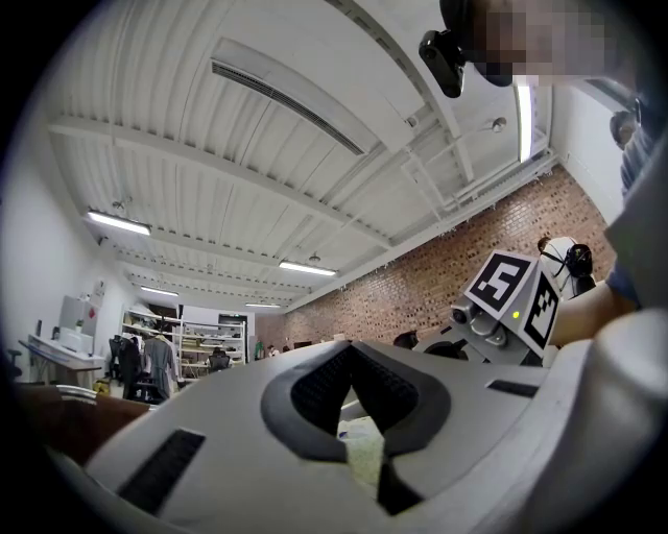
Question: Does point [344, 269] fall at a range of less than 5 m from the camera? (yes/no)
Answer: Yes

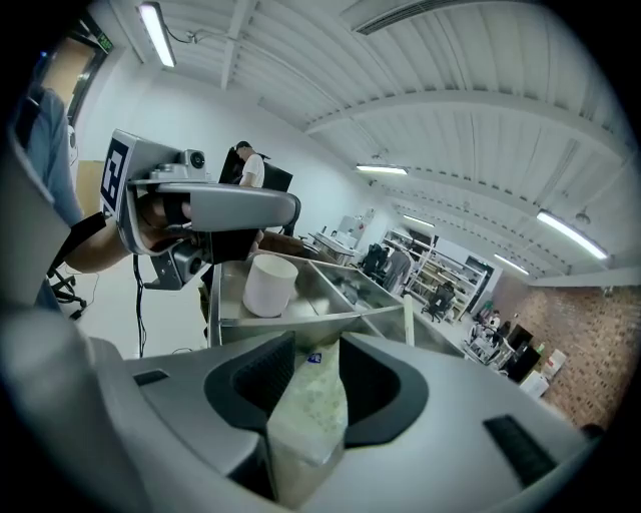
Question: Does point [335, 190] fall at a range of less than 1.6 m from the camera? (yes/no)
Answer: No

